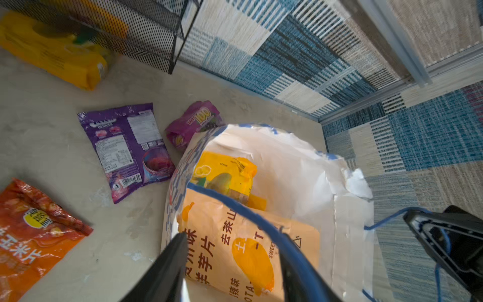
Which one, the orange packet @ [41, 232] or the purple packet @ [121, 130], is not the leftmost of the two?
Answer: the purple packet
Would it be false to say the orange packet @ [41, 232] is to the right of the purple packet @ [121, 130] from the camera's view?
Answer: yes
